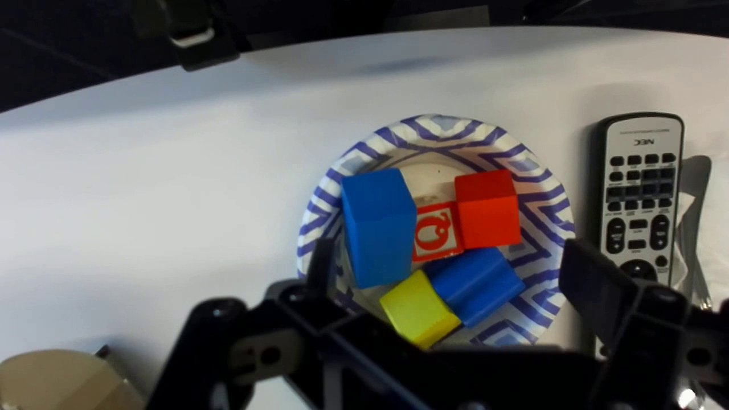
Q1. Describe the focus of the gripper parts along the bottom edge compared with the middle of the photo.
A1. Blurrier than the middle

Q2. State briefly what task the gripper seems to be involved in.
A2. Picking or placing toy blocks

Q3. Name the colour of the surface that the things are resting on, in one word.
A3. White

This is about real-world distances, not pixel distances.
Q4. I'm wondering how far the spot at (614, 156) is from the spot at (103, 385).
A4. About 30.9 cm.

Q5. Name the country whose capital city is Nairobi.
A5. Kenya

